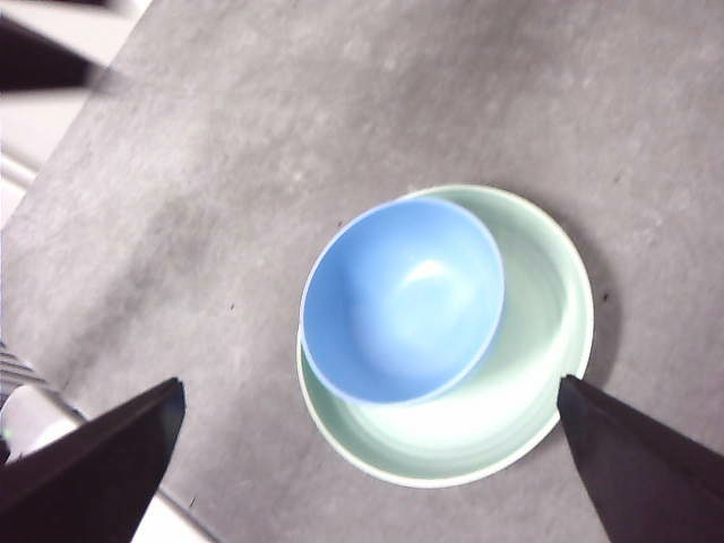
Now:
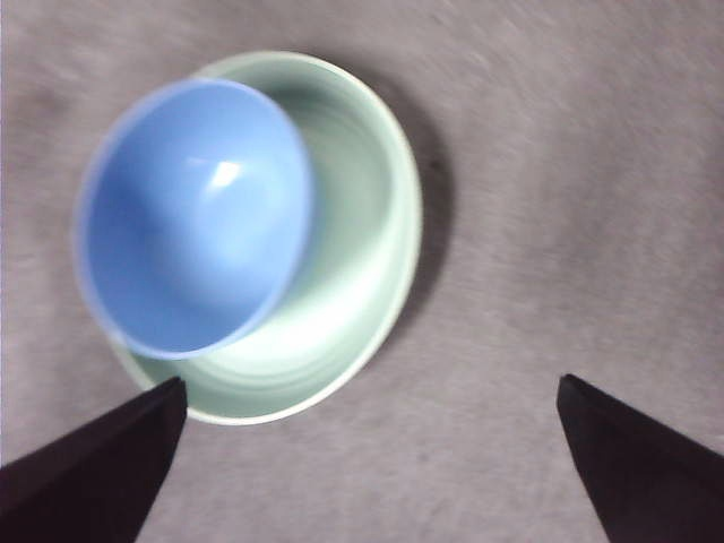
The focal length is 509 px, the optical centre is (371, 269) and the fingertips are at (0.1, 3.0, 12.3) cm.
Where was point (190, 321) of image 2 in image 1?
[367, 381]
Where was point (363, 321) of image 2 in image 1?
[525, 418]
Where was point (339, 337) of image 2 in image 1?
[497, 429]
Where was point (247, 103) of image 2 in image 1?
[454, 218]
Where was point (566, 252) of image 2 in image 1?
out of view
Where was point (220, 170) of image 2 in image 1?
[419, 268]
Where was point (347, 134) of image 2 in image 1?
[527, 258]
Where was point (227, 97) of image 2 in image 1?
[439, 212]
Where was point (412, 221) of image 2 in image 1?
[586, 337]
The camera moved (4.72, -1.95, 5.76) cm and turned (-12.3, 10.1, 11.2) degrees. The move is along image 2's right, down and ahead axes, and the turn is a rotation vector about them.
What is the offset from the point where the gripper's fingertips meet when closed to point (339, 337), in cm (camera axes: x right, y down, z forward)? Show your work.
Match in image 1: (497, 429)
Lens distortion: small
Without the rotation = (497, 429) rotated by (12.3, -10.1, -11.2) degrees = (418, 295)
Parallax in x = 418 - 339 = 79 px
Pixels from centre = 418 - 371 = 47 px
Depth = (focal length * move right - pixels from centre * move ahead) / parallax = (509 * 4.72 - 47 * 5.76) / 79 = (2402.48 - 270.72) / 79 = 2131.76 / 79 = 27.0 cm
Right of the camera = (x - centre x) * depth / focal length = (339 - 371) * 27.0 / 509 = -1.7 cm
Down from the camera = (y - centre y) * depth / focal length = (337 - 269) * 27.0 / 509 = 3.6 cm
From the fingertips = (right, down, depth) - fingertips = (-1.7, 3.6, 27.0) - (0.1, 3.0, 12.3) = (-1.8, 0.6, 14.7) cm
Between the fingers? no
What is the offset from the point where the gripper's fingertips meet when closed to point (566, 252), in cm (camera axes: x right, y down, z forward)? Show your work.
Match in image 1: out of view, so can't triangulate
Depth by eye ≈ 24.2 cm
Right of the camera = (x - centre x) * depth / focal length = (566 - 371) * 24.2 / 509 = 9.3 cm
Down from the camera = (y - centre y) * depth / focal length = (252 - 269) * 24.2 / 509 = -0.8 cm
From the fingertips = (right, down, depth) - fingertips = (9.3, -0.8, 24.2) - (0.1, 3.0, 12.3) = (9.2, -3.8, 11.9) cm
Between the fingers? no
